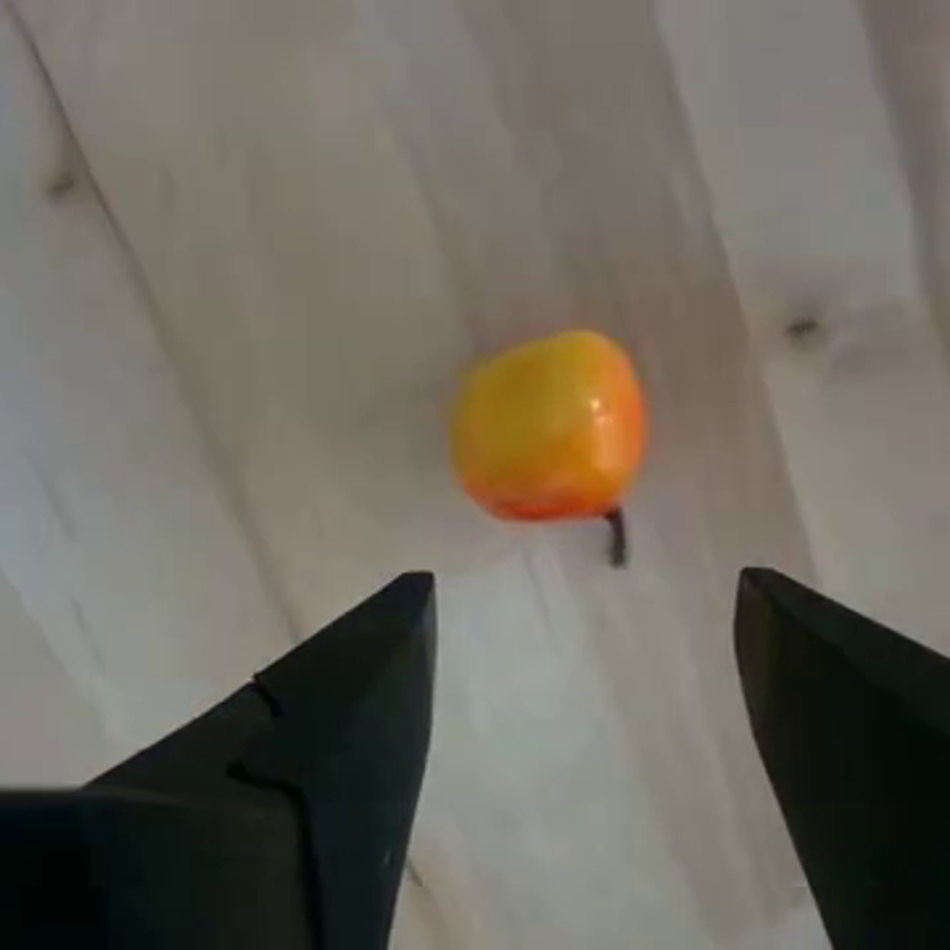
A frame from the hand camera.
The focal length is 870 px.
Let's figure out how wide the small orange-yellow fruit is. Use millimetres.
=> 29 millimetres
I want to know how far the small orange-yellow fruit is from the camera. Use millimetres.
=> 122 millimetres
